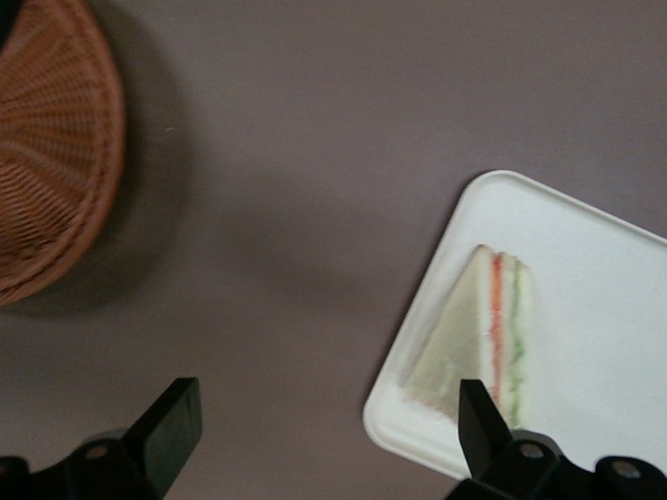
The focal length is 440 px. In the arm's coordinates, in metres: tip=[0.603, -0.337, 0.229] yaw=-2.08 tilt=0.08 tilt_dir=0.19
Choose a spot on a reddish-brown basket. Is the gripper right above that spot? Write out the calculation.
Reddish-brown basket: pixel (61, 99)
Going straight down, the gripper lands at: (363, 277)
Offset right in the picture ~ -0.247 m
Offset up in the picture ~ 0.154 m
Picture right, in the arm's axes = (cos(yaw), sin(yaw)) = (cos(-2.08), sin(-2.08)) = (-0.487, -0.873)
Picture up, in the arm's axes = (-sin(yaw), cos(yaw)) = (0.873, -0.487)
Move = offset right * picture right + offset up * picture up = -0.247 * (-0.487, -0.873) + 0.154 * (0.873, -0.487) = (0.255, 0.141) m
Goal = tip + move = (0.603, -0.337) + (0.255, 0.141) = (0.858, -0.196) m
Distance to move = sqrt(0.255**2 + 0.141**2) = 0.291 m
Lined up (within 0.02 m)? 0.291 >= 0.02, so no
